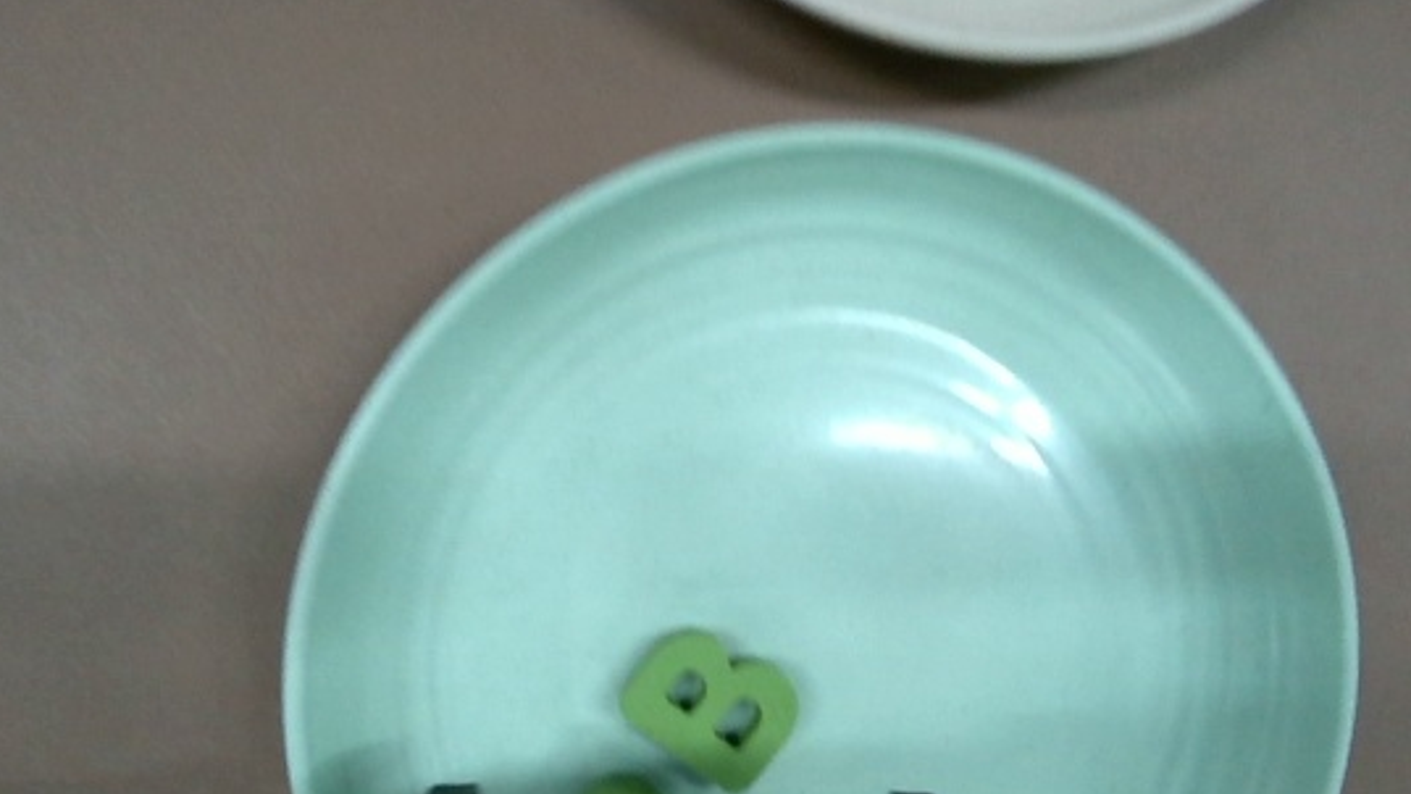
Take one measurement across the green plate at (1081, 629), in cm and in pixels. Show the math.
True size ~ 19.2 cm
Opposite edges: (290, 777), (1315, 444)
Apparent size = sqrt((1315 - 290)**2 + (777 - 444)**2) = 1078 px
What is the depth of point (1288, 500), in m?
0.195
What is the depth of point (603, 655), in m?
0.194
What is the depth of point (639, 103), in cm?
19.5
